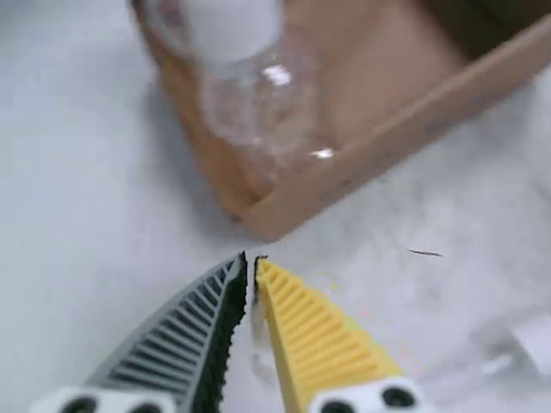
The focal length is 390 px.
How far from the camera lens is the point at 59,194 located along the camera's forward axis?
0.292m

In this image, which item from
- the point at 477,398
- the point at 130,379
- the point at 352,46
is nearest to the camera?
the point at 130,379

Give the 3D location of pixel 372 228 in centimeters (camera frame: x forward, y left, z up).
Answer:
(21.7, -5.4, -1.1)

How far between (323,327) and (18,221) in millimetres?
288

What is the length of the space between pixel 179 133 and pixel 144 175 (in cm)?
3.8

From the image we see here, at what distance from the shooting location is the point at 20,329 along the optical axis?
0.271 metres

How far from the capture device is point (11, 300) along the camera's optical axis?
280 mm

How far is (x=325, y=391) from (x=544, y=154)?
19.1cm

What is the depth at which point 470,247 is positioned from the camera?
0.656 ft

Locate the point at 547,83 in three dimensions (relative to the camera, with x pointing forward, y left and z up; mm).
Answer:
(215, -151, 69)

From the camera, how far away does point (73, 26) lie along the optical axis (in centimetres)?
34.6

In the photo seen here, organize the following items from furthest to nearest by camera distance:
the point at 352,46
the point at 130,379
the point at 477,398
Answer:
the point at 352,46 > the point at 477,398 > the point at 130,379

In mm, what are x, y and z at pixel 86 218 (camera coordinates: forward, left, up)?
(278, 135, -7)

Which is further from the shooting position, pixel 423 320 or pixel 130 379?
pixel 423 320

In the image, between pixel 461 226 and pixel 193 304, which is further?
pixel 461 226

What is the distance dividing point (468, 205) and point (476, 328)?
0.204ft

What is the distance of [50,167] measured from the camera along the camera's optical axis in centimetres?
30.2

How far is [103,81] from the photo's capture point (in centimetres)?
30.8

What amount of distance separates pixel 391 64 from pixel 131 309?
225 mm

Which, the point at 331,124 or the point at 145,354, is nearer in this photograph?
the point at 145,354

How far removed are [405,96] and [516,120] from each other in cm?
6.0

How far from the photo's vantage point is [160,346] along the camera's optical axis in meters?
0.092

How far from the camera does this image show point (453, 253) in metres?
0.201
